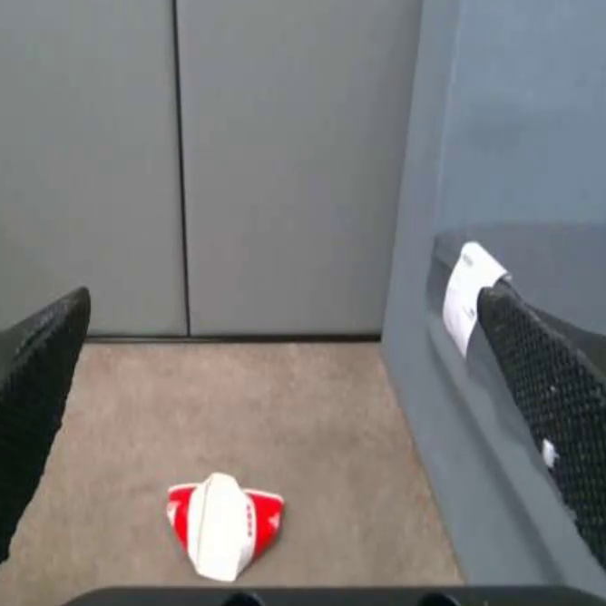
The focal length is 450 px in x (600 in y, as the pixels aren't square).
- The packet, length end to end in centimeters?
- Approx. 14.9 centimetres.
